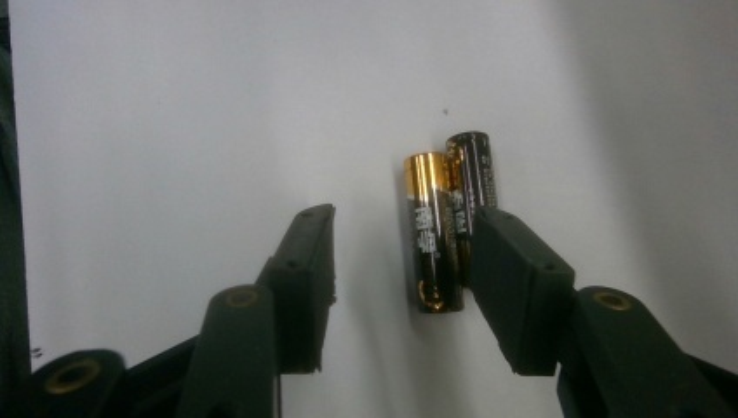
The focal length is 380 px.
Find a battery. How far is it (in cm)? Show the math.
Location: (427, 169)
Edges: (423, 153), (442, 312)
Apparent span = sqrt((442 - 423)^2 + (312 - 153)^2) = 160 px
Real span: about 4.8 cm
Depth = focal length * real span / apparent span = 380 * 4.8 / 160 = 11.4 cm
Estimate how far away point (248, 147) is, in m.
0.127
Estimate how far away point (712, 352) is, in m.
0.122
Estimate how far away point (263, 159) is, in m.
0.126
